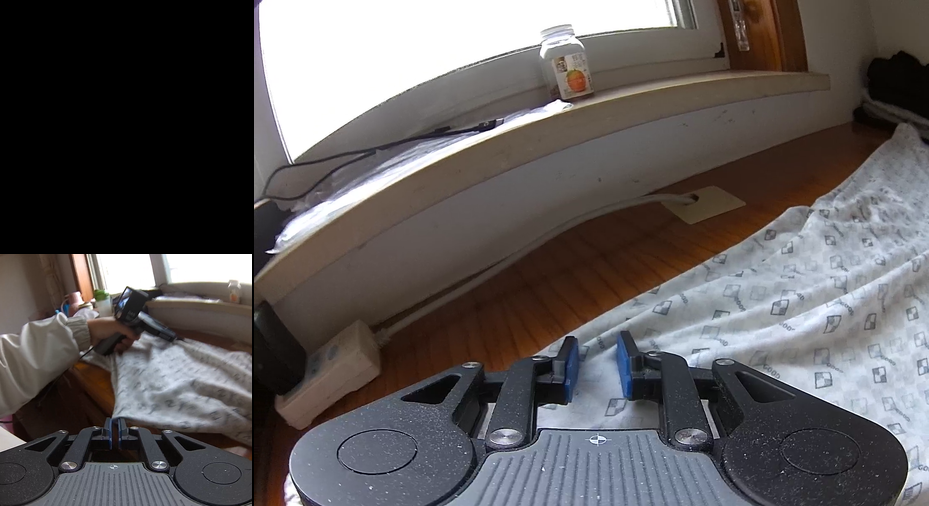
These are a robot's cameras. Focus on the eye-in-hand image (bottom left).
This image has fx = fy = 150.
depth order the point at [16, 270] vs the garment at [183, 378] - farther = the point at [16, 270]
depth order the point at [84, 289] vs the point at [19, 293] - farther = the point at [19, 293]
depth order the point at [151, 412] vs the point at [13, 349] - farther = the point at [13, 349]
depth order the point at [95, 285] vs the point at [240, 339] - farther = the point at [95, 285]
